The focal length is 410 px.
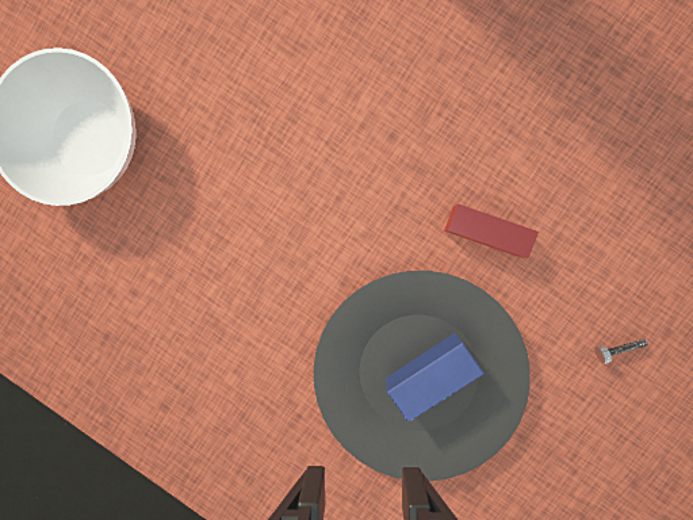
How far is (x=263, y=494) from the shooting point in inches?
14.27

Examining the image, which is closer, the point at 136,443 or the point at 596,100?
the point at 596,100

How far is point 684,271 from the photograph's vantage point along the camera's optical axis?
32.6 centimetres

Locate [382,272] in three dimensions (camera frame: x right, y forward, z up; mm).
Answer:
(30, 344, -11)

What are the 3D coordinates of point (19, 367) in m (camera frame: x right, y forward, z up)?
(-0.300, 0.373, -0.099)

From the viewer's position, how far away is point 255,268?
352 mm

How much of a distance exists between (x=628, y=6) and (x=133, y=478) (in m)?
0.918

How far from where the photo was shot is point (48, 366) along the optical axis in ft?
1.218

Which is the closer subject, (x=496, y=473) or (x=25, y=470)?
(x=496, y=473)

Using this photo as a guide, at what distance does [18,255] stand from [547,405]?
48.2 centimetres

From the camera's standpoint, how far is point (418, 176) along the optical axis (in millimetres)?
337

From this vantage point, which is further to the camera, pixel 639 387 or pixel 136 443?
pixel 136 443

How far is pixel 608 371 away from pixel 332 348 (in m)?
0.228

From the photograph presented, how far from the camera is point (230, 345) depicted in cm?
35.7

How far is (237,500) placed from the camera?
0.365m

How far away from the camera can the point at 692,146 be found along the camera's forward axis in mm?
320

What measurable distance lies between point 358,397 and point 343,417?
21 millimetres

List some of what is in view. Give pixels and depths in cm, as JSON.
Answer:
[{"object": "bolt", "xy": [608, 354], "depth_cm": 32.0}, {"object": "block", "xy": [432, 377], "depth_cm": 30.7}, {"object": "bowl", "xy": [64, 127], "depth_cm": 35.3}, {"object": "plate", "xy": [395, 339], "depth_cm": 34.2}]
